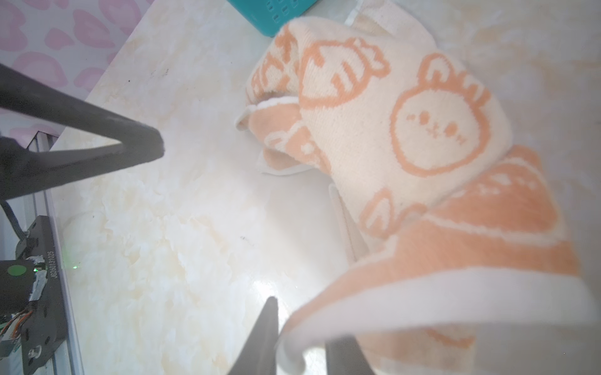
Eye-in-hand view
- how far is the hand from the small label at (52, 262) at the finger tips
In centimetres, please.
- 39.6 cm
